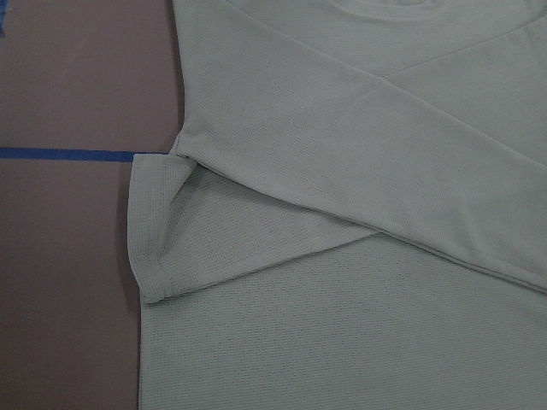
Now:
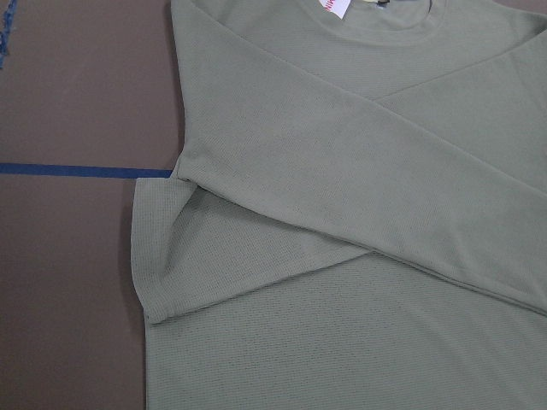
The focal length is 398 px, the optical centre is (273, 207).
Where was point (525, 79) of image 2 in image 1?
[541, 56]
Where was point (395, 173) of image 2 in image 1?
[402, 152]
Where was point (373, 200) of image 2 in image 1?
[380, 179]
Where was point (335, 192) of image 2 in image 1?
[339, 171]
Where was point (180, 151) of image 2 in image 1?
[180, 129]
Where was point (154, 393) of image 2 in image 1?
[150, 374]
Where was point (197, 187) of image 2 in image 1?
[196, 165]
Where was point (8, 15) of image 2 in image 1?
out of view
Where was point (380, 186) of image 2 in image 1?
[387, 165]
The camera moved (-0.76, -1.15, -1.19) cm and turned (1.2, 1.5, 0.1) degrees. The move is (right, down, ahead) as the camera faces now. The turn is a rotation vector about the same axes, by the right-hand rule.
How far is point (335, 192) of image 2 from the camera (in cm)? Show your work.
Match in image 1: (339, 171)
Lens distortion: small
Without the rotation = (339, 171) rotated by (-1.2, -1.5, -0.1) degrees = (328, 179)
Parallax in y = 179 - 192 = -13 px
Pixels from centre = 179 - 207 = -28 px
Depth = (focal length * move down - pixels from centre * move ahead) / parallax = (398 * (-1.15) - (-28) * (-1.19)) / (-13) = (-457.7 - 33.32) / (-13) = -491.02 / (-13) = 37.8 cm
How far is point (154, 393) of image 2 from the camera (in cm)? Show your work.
Match in image 1: (150, 374)
Lens distortion: small
Without the rotation = (150, 374) rotated by (-1.2, -1.5, -0.1) degrees = (138, 386)
Parallax in x = 138 - 154 = -16 px
Pixels from centre = 138 - 273 = -135 px
Depth = (focal length * move right - pixels from centre * move ahead) / parallax = (398 * (-0.76) - (-135) * (-1.19)) / (-16) = (-302.48 - 160.65) / (-16) = -463.13 / (-16) = 28.9 cm
